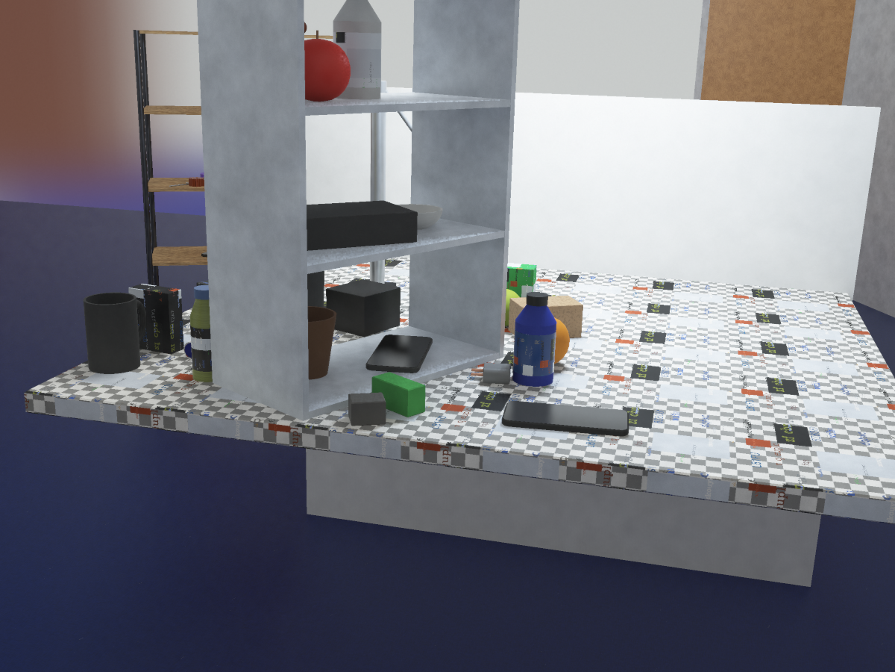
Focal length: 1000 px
### From where this photo was taken, how far away is the phone at (400,354)? (Unit: feet) Round it.
5

### If I'm looking through this camera, how far away is point (364,353)? (Unit: feet) Round it.
5

### So how far is point (762,31) from the phone at (400,354)? (Unit: feet) Round it.
7

### What's the spatial distance between point (865,521) and the box at (160,318)? (Unit: feet) Round it.
6

### From where this photo was taken, how far away is the box at (160,318)? (Unit: feet) Round it.
5

### Please identify which of point (865,521) and point (419,322) is nearest the camera.
point (419,322)

### I want to know how far the charger at (494,373) is from the camera. (Unit: feet) Round it.
5

### Looking at this photo, what's the depth of point (303,167)? (Unit: feet) Round it.
4

